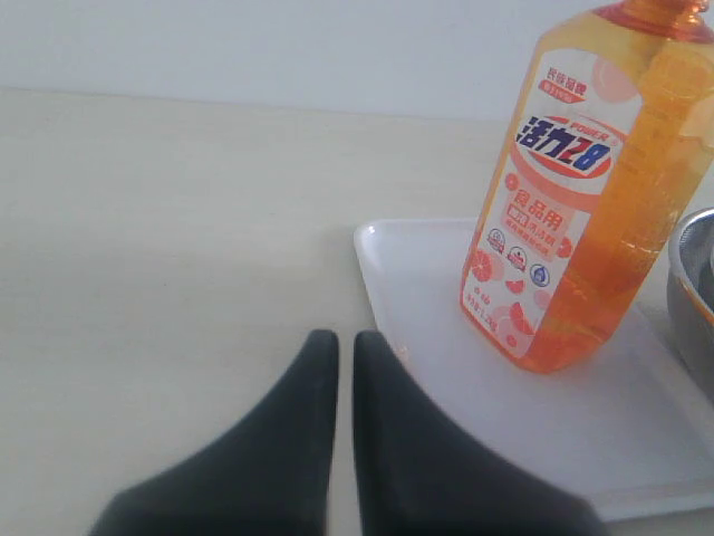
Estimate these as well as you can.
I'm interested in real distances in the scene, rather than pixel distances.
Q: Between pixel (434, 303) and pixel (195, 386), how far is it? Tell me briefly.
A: About 167 millimeters apart.
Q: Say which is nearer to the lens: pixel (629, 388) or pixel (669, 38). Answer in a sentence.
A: Pixel (669, 38) is closer to the camera.
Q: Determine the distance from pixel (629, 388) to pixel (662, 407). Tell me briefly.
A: ~19 millimeters
